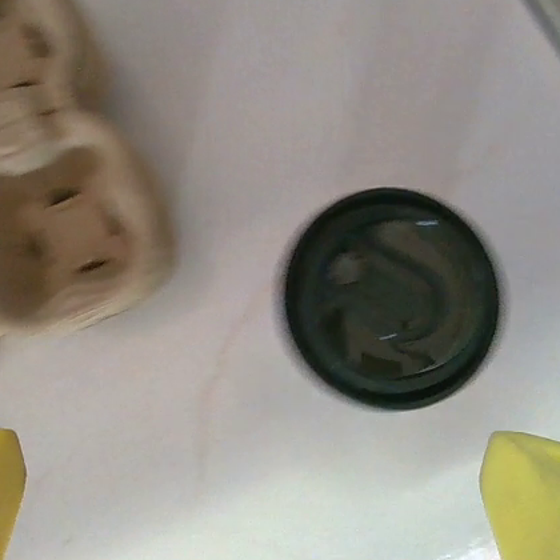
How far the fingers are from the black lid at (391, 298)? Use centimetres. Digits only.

11.9

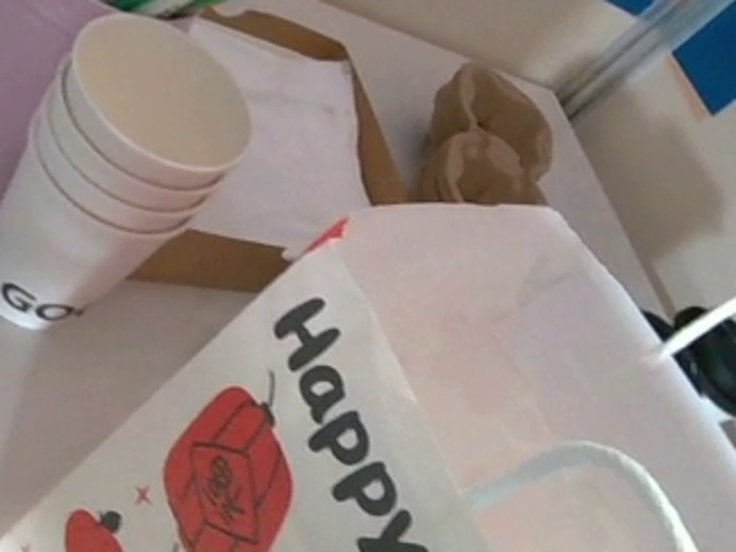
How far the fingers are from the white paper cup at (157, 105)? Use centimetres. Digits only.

30.2

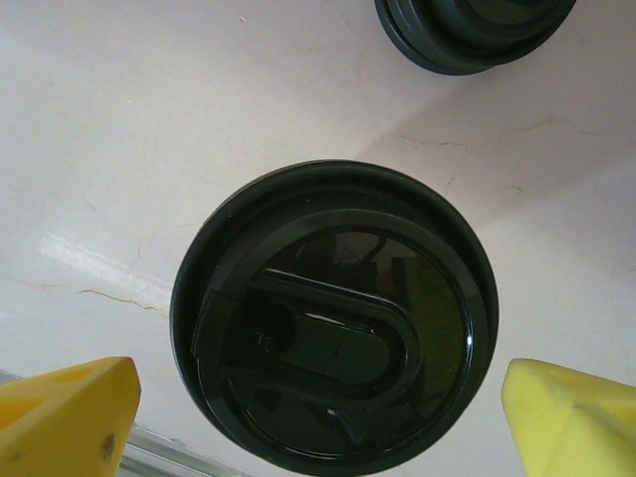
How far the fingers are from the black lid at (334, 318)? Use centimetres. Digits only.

1.6

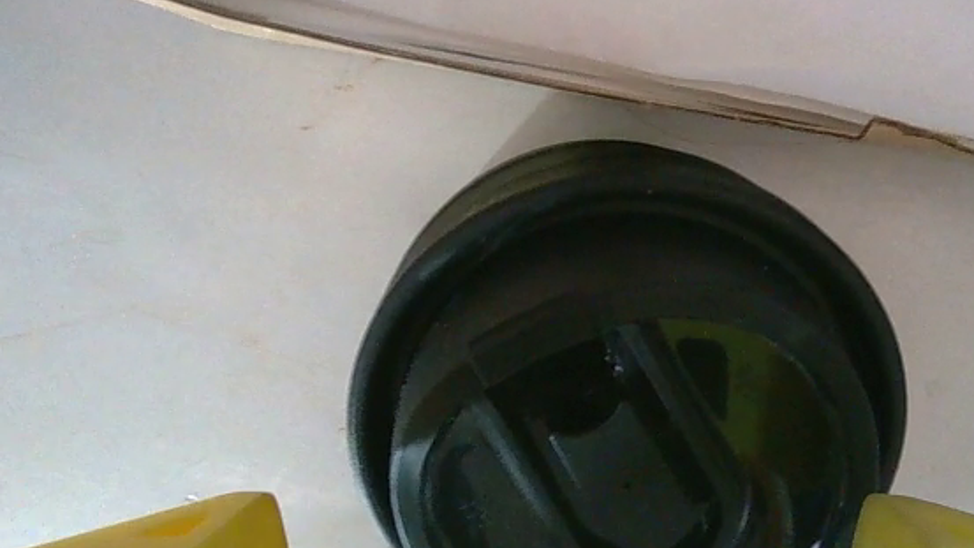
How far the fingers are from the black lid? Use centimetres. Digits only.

2.2

